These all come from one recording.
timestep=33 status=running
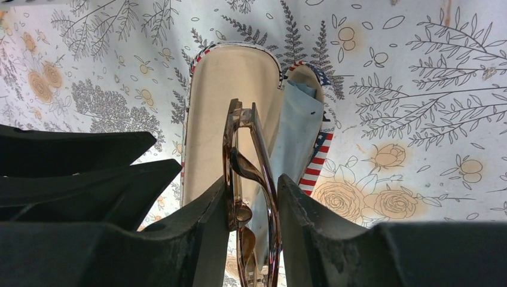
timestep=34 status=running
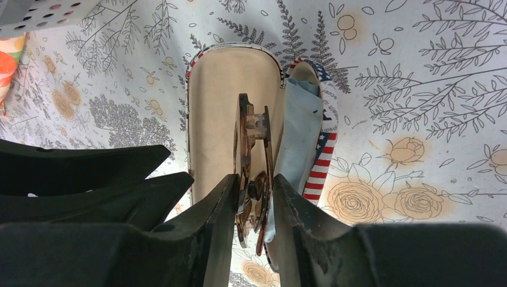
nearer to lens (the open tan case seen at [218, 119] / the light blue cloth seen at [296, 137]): light blue cloth
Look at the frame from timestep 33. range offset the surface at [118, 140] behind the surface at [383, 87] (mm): 34
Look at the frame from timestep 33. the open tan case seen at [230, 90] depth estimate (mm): 159
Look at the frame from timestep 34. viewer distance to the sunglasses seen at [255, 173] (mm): 132
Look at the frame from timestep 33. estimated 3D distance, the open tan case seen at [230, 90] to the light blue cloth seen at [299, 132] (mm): 52
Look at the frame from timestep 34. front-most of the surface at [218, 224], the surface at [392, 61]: surface at [218, 224]
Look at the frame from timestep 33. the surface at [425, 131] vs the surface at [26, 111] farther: surface at [26, 111]
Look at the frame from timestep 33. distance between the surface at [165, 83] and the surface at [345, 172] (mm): 167
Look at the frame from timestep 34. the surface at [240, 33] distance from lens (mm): 170
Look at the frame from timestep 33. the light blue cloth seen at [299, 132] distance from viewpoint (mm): 138
